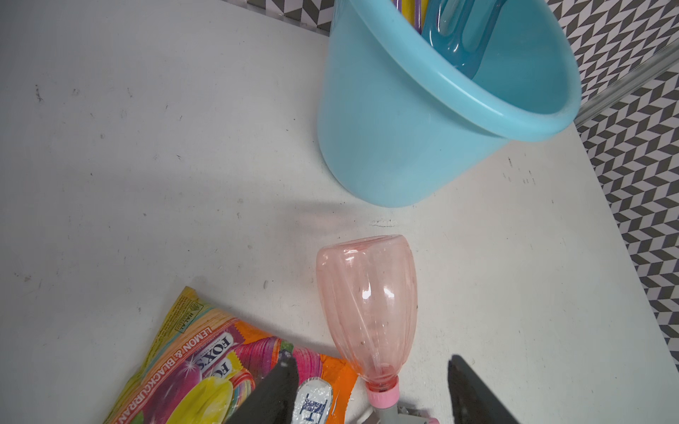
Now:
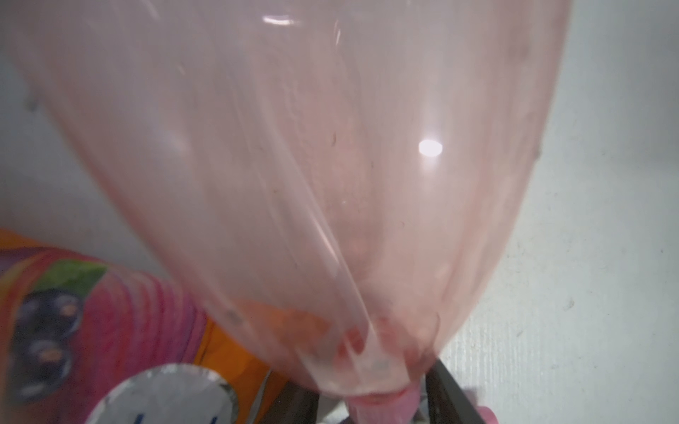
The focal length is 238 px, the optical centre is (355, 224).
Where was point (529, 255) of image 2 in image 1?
[443, 331]
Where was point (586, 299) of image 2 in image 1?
[477, 354]
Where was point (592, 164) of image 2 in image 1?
[466, 285]
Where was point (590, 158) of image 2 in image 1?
[465, 282]
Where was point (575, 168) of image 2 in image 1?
[458, 287]
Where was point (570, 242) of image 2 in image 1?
[463, 324]
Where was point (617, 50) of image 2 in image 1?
[468, 234]
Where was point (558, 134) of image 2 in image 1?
[447, 273]
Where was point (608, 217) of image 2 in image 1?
[480, 310]
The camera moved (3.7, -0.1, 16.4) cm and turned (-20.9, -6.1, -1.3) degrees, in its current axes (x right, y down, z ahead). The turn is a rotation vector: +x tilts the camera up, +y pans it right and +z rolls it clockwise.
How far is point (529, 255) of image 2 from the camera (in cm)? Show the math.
In image 1: (443, 331)
Lens distortion: small, but non-square pixels can throw off triangulation
Depth by eye ≈ 13.4 cm
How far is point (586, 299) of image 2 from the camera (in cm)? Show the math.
In image 1: (477, 354)
Lens distortion: small, but non-square pixels can throw off triangulation
Depth by eye ≈ 14.6 cm
